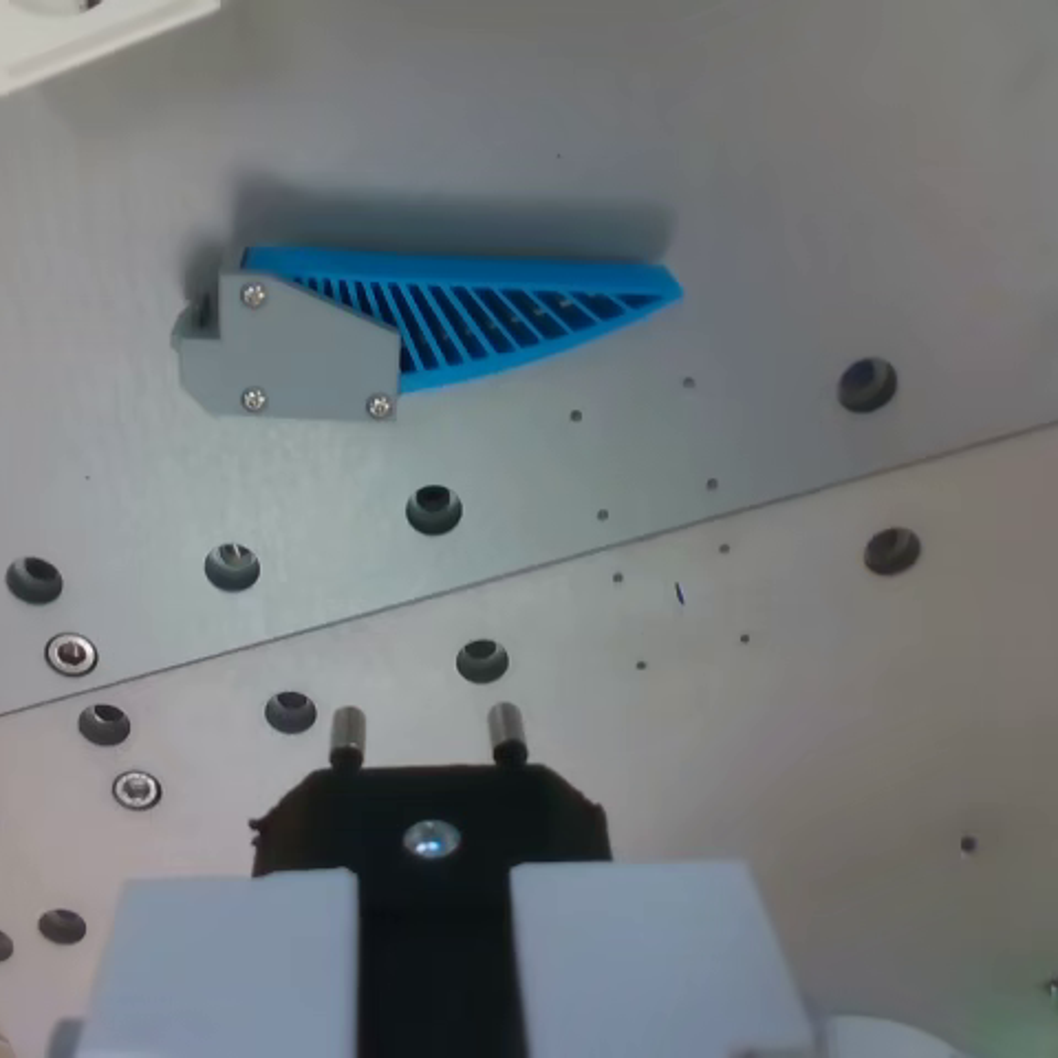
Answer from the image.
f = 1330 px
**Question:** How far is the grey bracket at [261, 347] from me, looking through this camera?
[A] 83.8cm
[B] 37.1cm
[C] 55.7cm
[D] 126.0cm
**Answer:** B

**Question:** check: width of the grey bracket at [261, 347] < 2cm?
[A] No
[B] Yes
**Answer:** A

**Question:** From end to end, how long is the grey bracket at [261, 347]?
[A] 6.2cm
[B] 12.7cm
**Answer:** A

